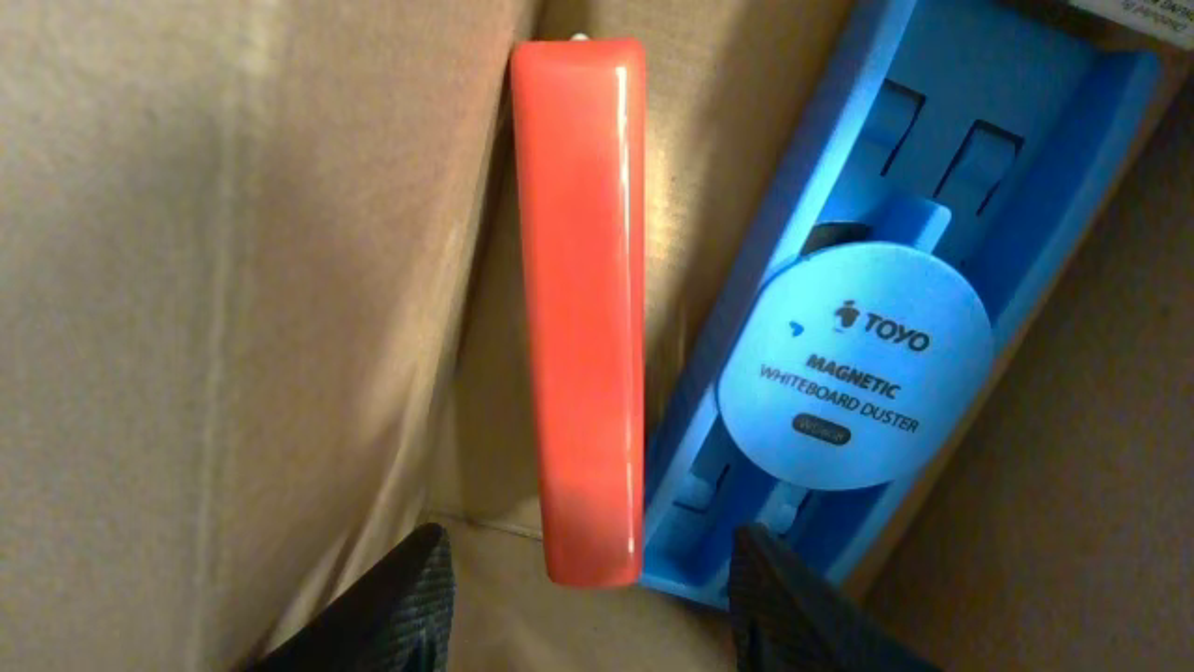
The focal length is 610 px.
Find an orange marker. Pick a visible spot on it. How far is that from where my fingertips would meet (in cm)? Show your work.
Where the fingertips would meet: at (591, 552), depth: about 9.5 cm
Orange marker: at (579, 77), depth: about 9.4 cm
Forward = object depth - fingertip depth = 9.4 - 9.5 = -0.1 cm
Right of the fingertips: about -0.2 cm
Down from the fingertips: about -7.4 cm
Straight-line distance = sqrt(forward^2 + right^2 + down^2) = sqrt((-0.1)^2 + (-0.2)^2 + (-7.4)^2) = 7.4 cm
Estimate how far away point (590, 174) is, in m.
0.10
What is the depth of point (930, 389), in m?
0.12
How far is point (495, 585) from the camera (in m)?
0.15
